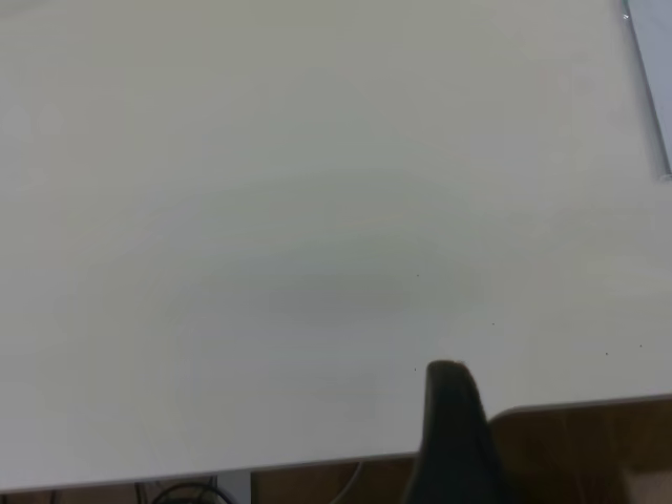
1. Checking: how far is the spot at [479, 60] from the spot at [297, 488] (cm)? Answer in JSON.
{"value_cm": 72.5}
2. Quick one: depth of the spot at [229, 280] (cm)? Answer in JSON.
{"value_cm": 50.7}
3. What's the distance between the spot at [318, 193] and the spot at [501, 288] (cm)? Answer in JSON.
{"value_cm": 16.7}
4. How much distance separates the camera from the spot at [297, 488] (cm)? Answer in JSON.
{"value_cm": 102.6}
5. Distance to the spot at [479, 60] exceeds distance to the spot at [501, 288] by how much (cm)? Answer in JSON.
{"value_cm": 9.4}
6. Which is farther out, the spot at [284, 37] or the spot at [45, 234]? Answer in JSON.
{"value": "spot at [284, 37]"}
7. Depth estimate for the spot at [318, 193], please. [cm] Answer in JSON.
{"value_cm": 53.8}
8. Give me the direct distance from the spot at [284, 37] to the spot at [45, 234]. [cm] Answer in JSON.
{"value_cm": 27.9}
